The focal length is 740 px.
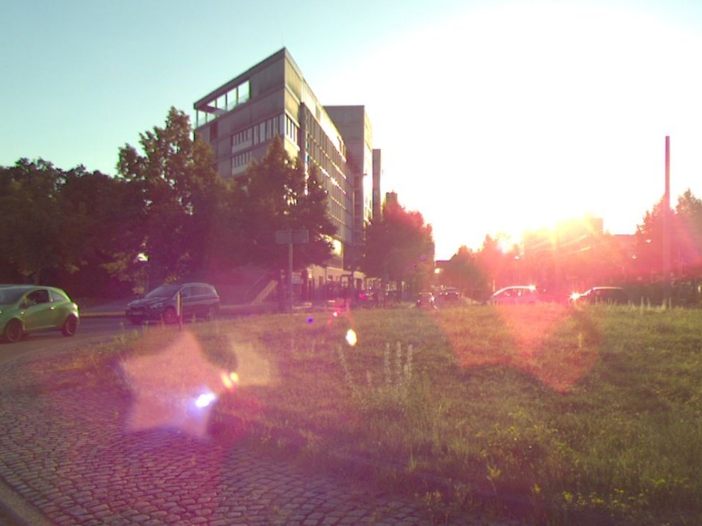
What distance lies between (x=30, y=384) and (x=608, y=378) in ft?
25.5

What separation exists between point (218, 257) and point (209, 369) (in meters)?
38.7

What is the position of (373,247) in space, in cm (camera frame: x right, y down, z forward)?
(248, -166, 7980)

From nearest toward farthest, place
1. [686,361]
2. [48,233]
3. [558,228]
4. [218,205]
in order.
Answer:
1. [686,361]
2. [48,233]
3. [218,205]
4. [558,228]

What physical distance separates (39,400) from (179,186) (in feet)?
131

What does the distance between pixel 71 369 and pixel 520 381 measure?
293 inches

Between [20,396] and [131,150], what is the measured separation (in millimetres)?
42200

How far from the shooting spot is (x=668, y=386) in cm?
789

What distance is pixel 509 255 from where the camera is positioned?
78493mm

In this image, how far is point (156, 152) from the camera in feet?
171

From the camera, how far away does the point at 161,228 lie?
45798 millimetres

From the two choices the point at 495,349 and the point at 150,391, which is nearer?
the point at 150,391

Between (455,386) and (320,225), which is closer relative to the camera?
(455,386)

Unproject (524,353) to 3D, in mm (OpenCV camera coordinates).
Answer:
(2648, 1332, 11082)

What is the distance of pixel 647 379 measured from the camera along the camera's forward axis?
335 inches

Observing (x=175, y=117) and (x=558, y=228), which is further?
(x=558, y=228)

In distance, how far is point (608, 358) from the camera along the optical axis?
10647 mm

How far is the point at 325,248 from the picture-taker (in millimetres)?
56251

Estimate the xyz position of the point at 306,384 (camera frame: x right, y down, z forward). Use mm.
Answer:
(-524, 1413, 8839)

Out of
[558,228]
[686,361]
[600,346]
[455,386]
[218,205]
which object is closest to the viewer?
[455,386]

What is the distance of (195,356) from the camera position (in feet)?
40.7

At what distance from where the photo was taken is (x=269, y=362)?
1127 cm

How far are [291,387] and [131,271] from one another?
40745mm
